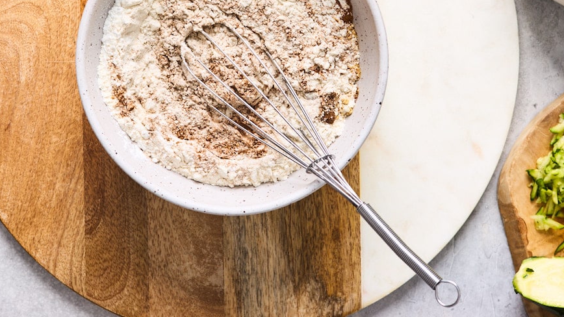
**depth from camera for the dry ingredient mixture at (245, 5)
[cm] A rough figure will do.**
Approximately 61 cm.

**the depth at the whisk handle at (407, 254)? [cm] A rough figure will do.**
Approximately 53 cm.

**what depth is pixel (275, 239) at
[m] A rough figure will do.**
Approximately 0.65 m.

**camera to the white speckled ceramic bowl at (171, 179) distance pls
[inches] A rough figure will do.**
Approximately 24 in.

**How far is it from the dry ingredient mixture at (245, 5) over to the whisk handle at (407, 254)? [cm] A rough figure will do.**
Approximately 20 cm.

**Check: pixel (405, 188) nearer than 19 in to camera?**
No.

